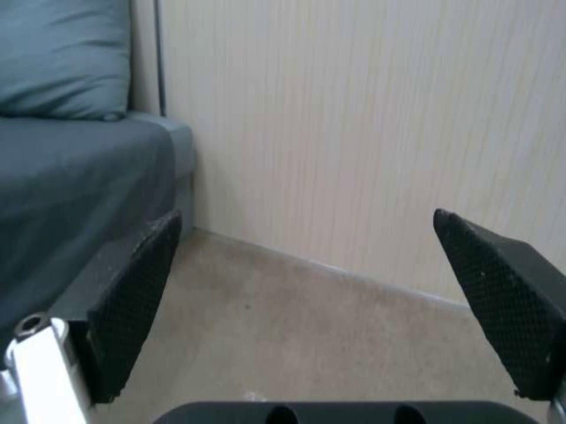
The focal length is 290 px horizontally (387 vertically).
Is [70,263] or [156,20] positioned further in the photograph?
[156,20]

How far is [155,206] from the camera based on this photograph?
2.505 feet

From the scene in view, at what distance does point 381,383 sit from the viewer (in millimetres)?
595

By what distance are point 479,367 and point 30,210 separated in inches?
36.26

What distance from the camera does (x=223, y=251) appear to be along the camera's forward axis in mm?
937

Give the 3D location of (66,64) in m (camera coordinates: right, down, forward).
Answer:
(-0.566, -0.285, 0.738)

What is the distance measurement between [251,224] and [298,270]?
0.20m

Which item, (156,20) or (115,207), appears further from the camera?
(156,20)

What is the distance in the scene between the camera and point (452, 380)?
2.015 feet

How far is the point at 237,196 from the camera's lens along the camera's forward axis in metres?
0.95

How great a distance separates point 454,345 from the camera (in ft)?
2.27

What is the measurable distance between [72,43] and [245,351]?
74.5 cm

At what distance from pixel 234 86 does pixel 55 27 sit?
0.47m

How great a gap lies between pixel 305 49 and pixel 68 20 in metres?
0.63

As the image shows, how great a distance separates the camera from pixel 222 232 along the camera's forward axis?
39.72 inches

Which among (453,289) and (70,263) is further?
(453,289)

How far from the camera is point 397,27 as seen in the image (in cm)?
66.1

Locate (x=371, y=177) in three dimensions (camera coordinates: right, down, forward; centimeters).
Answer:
(23.5, -6.8, 78.1)

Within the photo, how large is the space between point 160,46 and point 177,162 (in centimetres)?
29.2

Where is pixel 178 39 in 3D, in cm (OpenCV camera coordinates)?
(-31.9, -38.7, 86.2)

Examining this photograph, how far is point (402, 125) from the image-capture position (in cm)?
71.7
